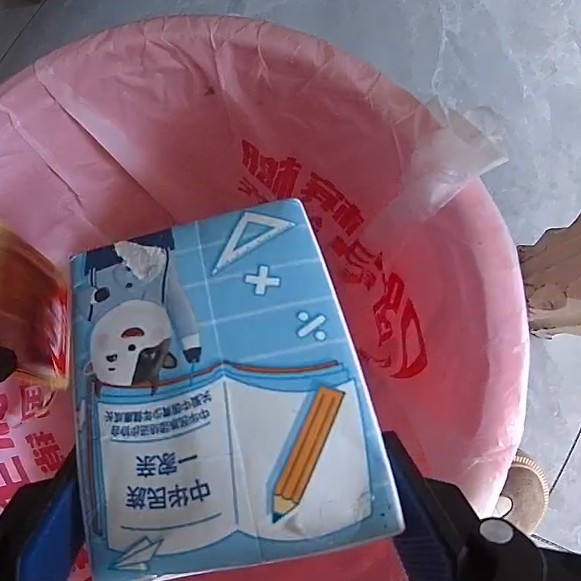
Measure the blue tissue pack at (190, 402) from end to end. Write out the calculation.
True size ≈ 6.2 cm
Edge pixels: (75, 429), (359, 364)
Size in pixels = √((359 - 75)² + (429 - 364)²) = 291 px
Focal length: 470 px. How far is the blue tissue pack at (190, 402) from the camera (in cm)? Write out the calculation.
Distance = focal length · true size / size in pixels = 470 · 6.2 / 291 = 10.0 cm
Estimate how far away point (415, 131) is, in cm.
13.1
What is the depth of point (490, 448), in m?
0.123
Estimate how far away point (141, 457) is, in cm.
9.0
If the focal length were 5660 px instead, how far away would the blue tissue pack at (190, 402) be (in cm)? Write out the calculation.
Distance = focal length · true size / size in pixels = 5660 · 6.2 / 291 = 120.6 cm
